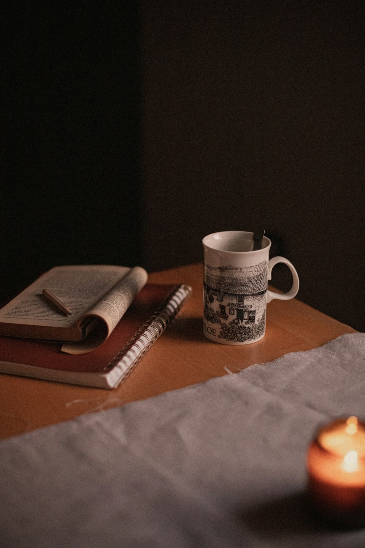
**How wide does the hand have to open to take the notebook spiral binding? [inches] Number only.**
0.8

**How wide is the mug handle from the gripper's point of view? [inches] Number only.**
1.3

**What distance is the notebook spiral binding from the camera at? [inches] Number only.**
30.2

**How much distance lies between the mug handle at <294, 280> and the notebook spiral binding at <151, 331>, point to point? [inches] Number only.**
6.3

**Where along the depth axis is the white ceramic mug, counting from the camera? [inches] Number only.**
29.5

